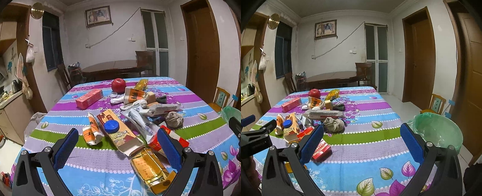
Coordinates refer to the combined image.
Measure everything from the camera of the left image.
Input: 10 cm: is the long brown carton @ <122, 132> farther than that from the camera? Yes or no?
Output: yes
Input: What's the distance from my viewpoint to the long white box @ <164, 108>? Give it in cm. Answer in a sentence.
Output: The estimated depth of the long white box @ <164, 108> from the camera is 24.8 cm.
Input: distance camera the blue cap @ <111, 126>
Give it in cm. Answer in a sentence.
Output: The image puts the blue cap @ <111, 126> at a depth of 24.4 cm.
Input: depth of the spot at pixel <46, 98>
Give it in cm. Answer in a sentence.
Output: The range from the camera to the spot at pixel <46, 98> is 125.0 cm.
Input: distance camera the spot at pixel <65, 48>
Give it in cm. Answer in a sentence.
Output: The depth of the spot at pixel <65, 48> is 196.9 cm.
